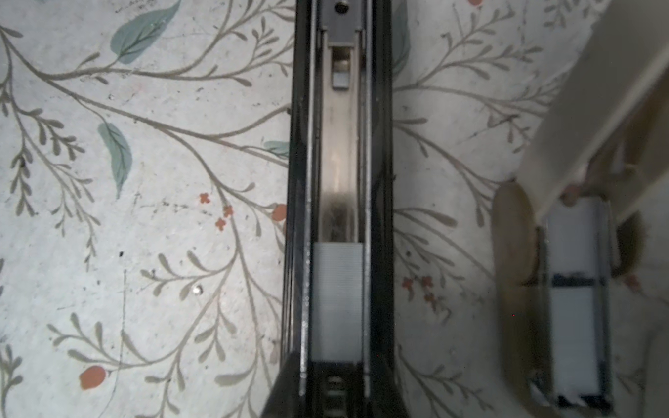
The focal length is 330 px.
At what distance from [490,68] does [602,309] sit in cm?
7.3

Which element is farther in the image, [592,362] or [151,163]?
[151,163]

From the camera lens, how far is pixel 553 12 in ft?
0.345

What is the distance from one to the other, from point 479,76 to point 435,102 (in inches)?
0.65

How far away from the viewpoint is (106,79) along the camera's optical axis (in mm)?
124

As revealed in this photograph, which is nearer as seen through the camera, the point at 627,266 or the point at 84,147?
the point at 627,266

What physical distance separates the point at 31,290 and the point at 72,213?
0.102ft

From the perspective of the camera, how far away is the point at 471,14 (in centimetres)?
10.8

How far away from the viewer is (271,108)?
0.117 meters

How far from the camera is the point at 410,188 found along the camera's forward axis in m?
0.111

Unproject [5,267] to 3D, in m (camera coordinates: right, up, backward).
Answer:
(-0.125, -0.020, -0.129)

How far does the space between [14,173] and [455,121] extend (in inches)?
6.54

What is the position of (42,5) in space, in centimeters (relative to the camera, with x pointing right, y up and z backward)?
(-11.6, 7.6, -12.7)

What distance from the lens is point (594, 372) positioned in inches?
3.55

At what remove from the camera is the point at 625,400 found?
0.105m

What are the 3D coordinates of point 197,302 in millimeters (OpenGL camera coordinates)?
(-48, -30, -120)

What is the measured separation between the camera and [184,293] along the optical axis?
0.396ft

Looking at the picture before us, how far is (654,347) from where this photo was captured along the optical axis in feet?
0.331

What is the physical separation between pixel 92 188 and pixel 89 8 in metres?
0.066

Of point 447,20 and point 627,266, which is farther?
point 447,20

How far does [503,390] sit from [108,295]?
0.453ft
